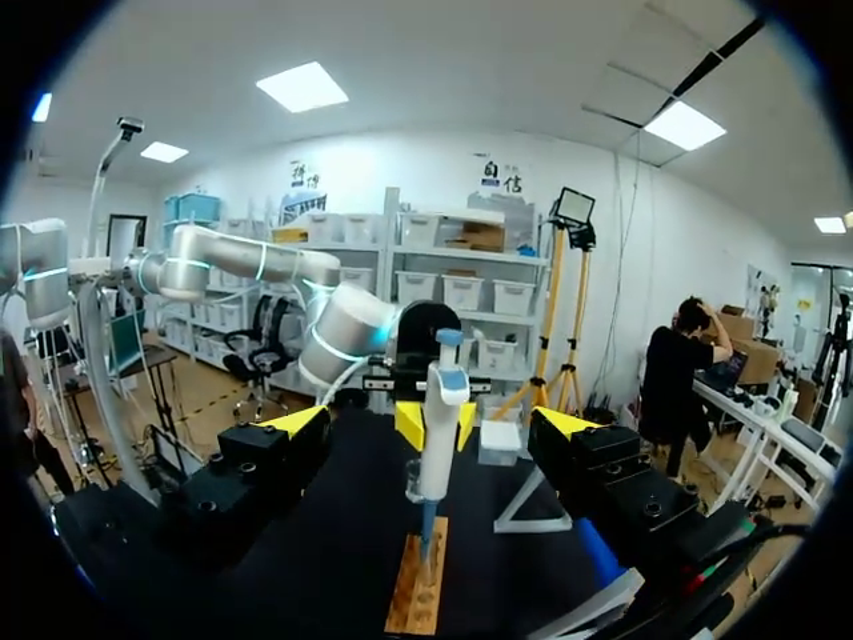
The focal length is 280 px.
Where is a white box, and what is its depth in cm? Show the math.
Pixel: (513, 296)
Edge pixels: (494, 296), (530, 300)
Size in pixels = √((530 - 494)² + (300 - 296)²) = 36 px
Actual size ≈ 25.7 cm
Depth = focal length · actual size / size in pixels = 280 · 25.7 / 36 = 199.9 cm
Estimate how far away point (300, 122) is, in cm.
212.5
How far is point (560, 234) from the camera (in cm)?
167.7
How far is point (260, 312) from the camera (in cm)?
203.8
